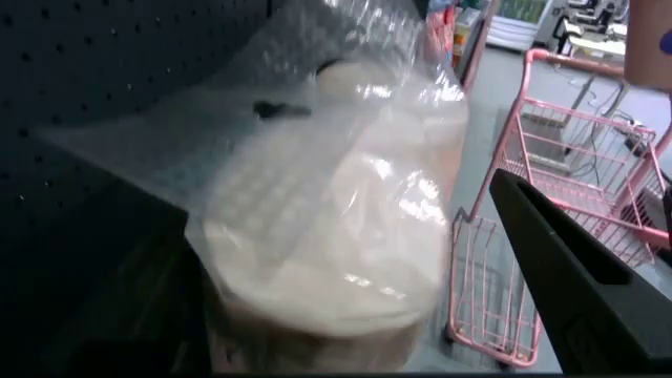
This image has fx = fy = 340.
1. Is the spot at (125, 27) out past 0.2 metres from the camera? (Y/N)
Y.
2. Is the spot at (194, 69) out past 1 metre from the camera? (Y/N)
N.
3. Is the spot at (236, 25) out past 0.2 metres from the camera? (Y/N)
Y.
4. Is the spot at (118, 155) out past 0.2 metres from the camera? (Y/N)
Y.
